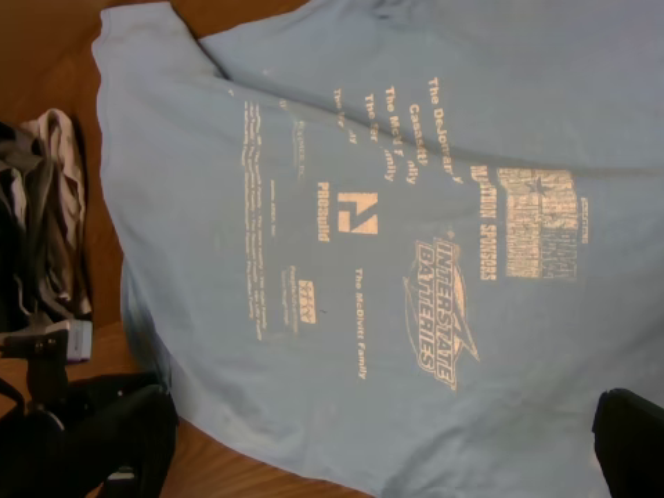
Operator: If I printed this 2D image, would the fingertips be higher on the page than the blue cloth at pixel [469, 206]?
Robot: no
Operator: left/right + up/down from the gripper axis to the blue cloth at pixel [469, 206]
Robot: 6.6 centimeters right and 4.9 centimeters down
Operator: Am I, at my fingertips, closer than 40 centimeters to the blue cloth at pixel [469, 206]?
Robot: yes
